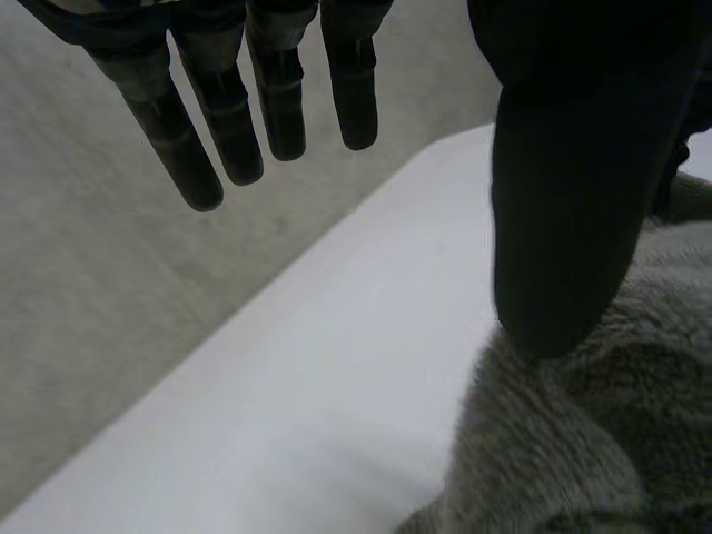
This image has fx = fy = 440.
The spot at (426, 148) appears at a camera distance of 99 cm.
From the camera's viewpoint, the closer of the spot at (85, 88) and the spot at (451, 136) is the spot at (85, 88).
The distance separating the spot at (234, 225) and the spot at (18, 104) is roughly 32 cm.
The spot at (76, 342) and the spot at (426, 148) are 77 cm apart.
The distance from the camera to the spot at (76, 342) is 59 cm.
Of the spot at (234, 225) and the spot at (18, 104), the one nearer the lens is the spot at (18, 104).
